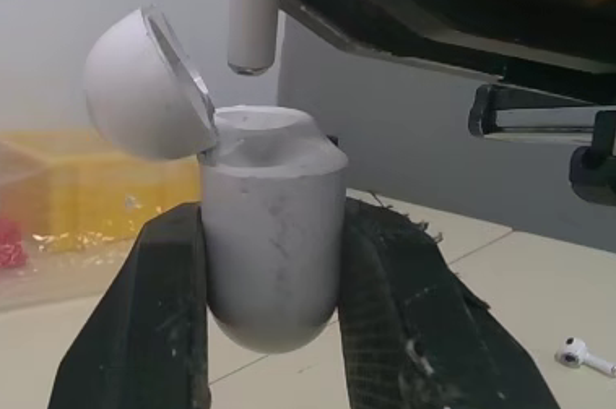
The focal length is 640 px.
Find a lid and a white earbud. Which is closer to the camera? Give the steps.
Lid: pixel (148, 103), depth ≈ 7.6 cm
White earbud: pixel (571, 354), depth ≈ 35.8 cm
Depths: 7.6 < 35.8
Closer: lid
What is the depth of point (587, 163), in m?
0.103
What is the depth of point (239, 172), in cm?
8.0
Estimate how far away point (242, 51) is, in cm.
8.0
